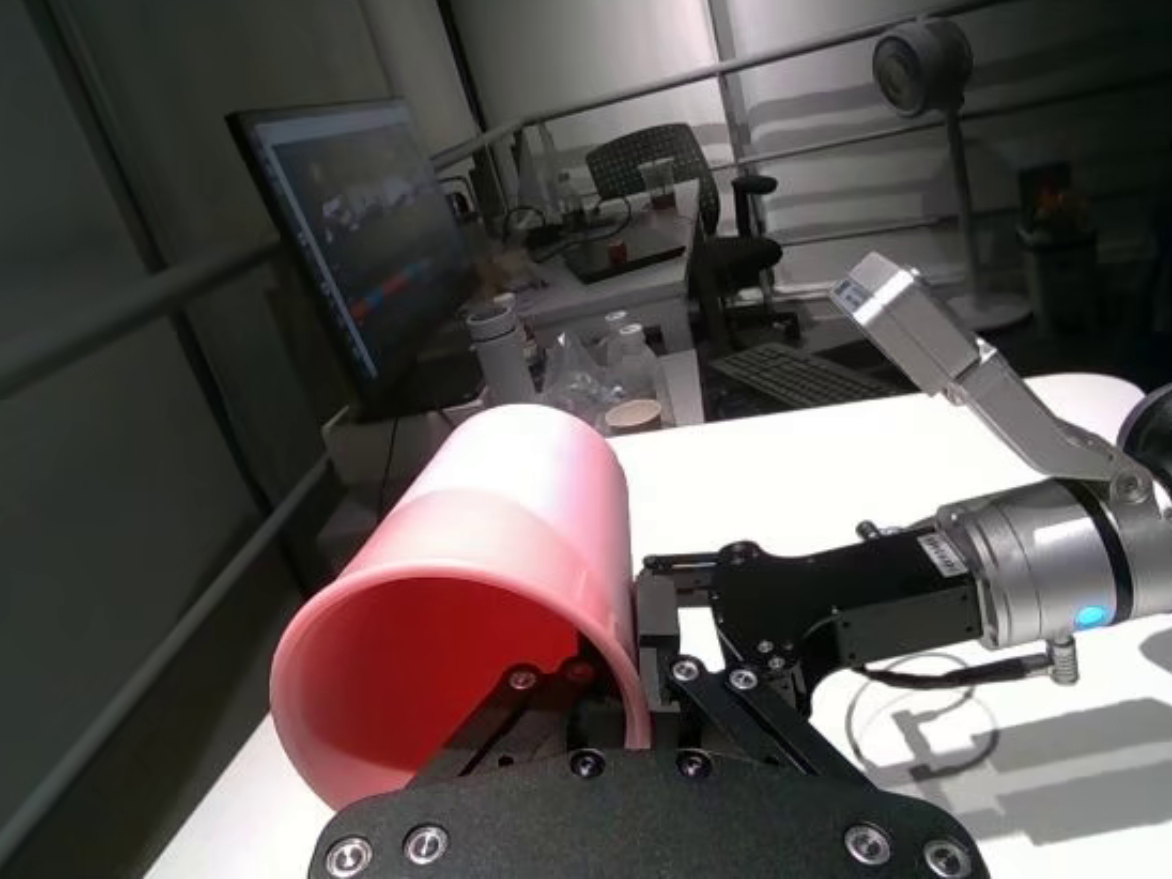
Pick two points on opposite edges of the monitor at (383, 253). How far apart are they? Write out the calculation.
Actual span ≈ 36.3 cm
Edges: (313, 108), (426, 341)
Apparent span = √((426 - 313)² + (341 - 108)²) = 259 px
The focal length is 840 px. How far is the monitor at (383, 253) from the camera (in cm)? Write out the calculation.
Depth = focal length × actual span / apparent span = 840 × 36.3 / 259 = 117.7 cm
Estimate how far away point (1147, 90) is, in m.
2.879
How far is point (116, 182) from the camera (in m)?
1.283
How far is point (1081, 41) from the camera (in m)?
2.890
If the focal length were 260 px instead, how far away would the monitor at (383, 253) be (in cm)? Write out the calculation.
Depth = focal length × actual span / apparent span = 260 × 36.3 / 259 = 36.4 cm
